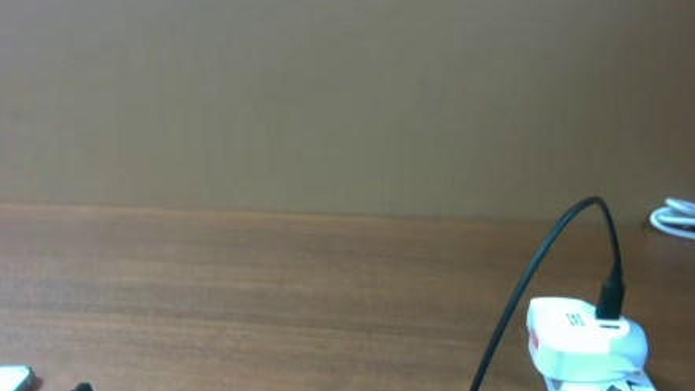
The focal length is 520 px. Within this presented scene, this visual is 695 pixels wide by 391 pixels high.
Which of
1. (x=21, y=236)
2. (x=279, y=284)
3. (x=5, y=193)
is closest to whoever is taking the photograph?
(x=279, y=284)

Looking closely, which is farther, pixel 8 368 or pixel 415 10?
pixel 415 10

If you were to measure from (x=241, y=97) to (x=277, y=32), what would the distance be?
0.085 meters

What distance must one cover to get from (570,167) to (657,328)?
232 mm

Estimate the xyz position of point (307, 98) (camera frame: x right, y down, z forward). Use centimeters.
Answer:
(-4.5, -11.0, 59.9)

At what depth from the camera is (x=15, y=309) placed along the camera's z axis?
450mm

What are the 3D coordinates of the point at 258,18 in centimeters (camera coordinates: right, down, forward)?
(-9.6, -19.1, 57.0)

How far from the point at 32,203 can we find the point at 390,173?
1.558 feet

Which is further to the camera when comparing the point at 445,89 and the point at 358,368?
the point at 445,89

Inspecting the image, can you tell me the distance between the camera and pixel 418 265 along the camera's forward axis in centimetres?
52.5

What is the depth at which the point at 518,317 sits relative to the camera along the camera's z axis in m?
0.440

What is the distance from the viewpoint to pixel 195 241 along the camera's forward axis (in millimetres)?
575

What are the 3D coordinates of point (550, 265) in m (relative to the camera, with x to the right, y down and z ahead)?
(0.209, 0.072, 0.525)

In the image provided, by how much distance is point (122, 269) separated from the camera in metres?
0.517

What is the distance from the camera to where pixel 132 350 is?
39.6 centimetres

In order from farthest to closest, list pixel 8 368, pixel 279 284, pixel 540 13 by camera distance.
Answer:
pixel 540 13 → pixel 279 284 → pixel 8 368

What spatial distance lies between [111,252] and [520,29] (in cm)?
49.7

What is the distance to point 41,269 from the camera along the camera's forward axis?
0.517 metres

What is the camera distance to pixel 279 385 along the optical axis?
0.361 m

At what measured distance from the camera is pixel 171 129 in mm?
626

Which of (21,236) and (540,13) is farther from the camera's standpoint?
(21,236)

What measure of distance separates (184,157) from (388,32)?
0.287m

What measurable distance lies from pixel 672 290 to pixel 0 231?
727mm
